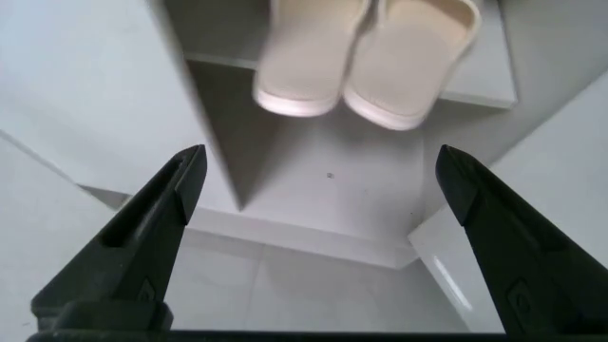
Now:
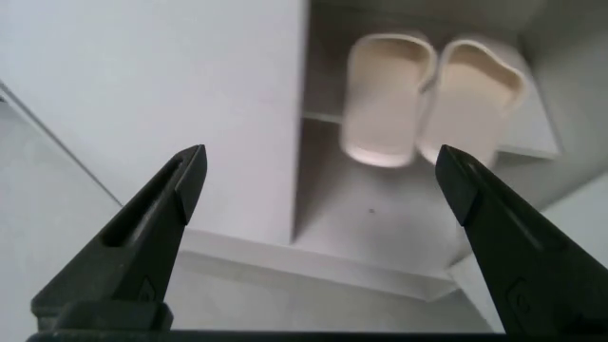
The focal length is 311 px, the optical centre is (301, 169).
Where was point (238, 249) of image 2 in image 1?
[199, 217]
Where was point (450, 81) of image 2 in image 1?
[395, 17]
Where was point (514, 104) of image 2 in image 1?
[464, 42]
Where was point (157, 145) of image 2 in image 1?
[48, 97]
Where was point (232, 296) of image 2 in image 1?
[192, 265]
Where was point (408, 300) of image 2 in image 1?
[375, 269]
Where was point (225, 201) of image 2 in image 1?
[152, 163]
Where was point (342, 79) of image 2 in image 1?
[273, 20]
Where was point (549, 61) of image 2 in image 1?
out of view
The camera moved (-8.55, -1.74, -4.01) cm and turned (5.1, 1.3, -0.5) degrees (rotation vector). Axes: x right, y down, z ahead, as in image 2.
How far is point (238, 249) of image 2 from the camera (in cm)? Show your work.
Same point in image 1: (199, 217)
Lens distortion: small
Corrected for the turn = (199, 217) rotated by (-5.1, -1.3, 0.5) degrees = (189, 245)
Parallax in x = 189 - 238 = -49 px
Pixels from centre = 189 - 301 = -112 px
Depth = (focal length * move right - pixels from centre * move ahead) / parallax = (311 * (-8.55) - (-112) * (-4.01)) / (-49) = (-2659.05 - 449.12) / (-49) = -3108.17 / (-49) = 63.4 cm
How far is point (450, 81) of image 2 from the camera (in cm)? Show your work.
Same point in image 1: (395, 17)
Lens distortion: small
Corrected for the turn = (395, 17) rotated by (-5.1, -1.3, 0.5) degrees = (385, 52)
Parallax in x = 385 - 450 = -65 px
Pixels from centre = 385 - 301 = 84 px
Depth = (focal length * move right - pixels from centre * move ahead) / parallax = (311 * (-8.55) - 84 * (-4.01)) / (-65) = (-2659.05 - (-336.84)) / (-65) = -2322.21 / (-65) = 35.7 cm
